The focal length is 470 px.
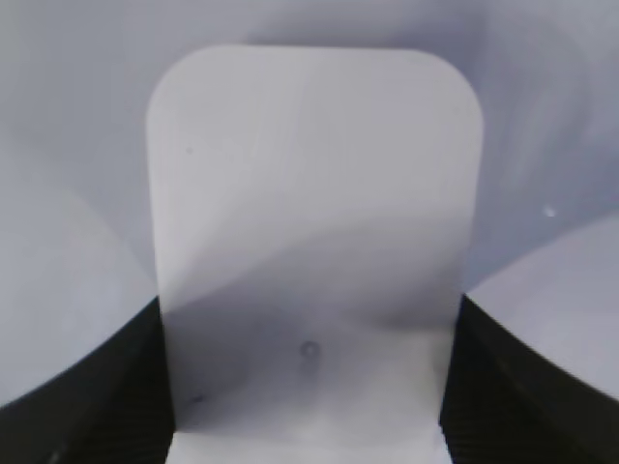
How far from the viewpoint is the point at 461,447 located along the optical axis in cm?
9.6

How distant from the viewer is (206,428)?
0.349ft

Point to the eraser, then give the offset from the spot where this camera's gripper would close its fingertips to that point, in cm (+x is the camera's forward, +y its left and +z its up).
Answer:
[314,214], offset (-3.2, -0.2, 2.5)

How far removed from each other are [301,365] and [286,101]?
5.5 centimetres

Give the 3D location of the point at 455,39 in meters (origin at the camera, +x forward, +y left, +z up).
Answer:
(0.112, -0.033, 0.041)

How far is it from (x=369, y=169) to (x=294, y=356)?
42 millimetres

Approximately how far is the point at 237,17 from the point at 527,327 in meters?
0.121

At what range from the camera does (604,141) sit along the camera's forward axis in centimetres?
12.3

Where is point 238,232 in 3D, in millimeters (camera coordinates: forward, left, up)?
(90, 14, -3)

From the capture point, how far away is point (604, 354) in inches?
5.96

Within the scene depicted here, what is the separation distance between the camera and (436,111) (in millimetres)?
83

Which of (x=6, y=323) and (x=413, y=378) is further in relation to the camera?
(x=6, y=323)

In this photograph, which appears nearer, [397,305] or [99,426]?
[99,426]

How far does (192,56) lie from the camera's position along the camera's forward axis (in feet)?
0.265

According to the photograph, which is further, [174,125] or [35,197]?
[35,197]

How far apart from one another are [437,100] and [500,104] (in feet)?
0.144

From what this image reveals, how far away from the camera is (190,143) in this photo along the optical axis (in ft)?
0.277

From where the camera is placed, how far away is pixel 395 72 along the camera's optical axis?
81mm
